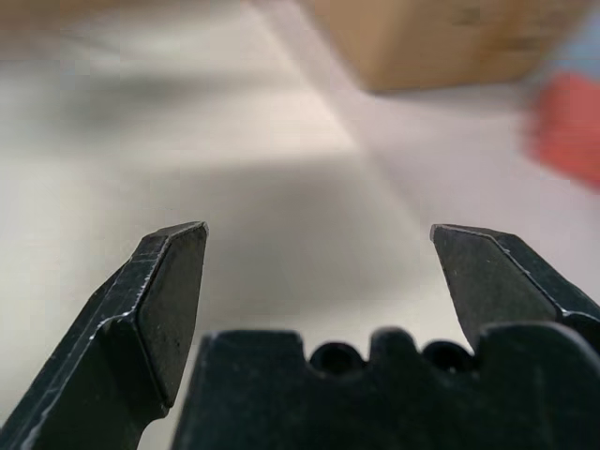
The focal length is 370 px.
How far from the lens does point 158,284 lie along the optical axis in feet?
0.218

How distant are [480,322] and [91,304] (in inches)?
2.97

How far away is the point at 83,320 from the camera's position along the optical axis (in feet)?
0.192

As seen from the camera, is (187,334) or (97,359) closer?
(97,359)

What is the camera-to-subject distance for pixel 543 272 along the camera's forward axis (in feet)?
0.216

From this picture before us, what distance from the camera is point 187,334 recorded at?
0.262 feet

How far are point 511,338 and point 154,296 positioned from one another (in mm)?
57

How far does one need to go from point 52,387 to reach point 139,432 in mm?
20

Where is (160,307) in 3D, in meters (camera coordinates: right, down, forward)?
(-0.024, 0.015, 0.067)

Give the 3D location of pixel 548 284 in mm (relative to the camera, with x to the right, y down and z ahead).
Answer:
(44, 10, 63)

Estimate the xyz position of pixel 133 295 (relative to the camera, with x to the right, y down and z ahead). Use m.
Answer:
(-0.027, 0.012, 0.062)

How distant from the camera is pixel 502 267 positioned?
71mm

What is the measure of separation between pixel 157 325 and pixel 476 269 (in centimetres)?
6.6

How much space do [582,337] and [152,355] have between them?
0.226 feet

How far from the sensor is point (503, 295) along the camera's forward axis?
7.0 cm

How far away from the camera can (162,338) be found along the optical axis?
0.067m

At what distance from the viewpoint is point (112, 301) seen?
0.061 meters

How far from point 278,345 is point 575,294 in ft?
0.164

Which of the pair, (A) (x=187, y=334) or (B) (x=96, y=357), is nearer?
(B) (x=96, y=357)

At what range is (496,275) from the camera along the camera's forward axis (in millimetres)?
72
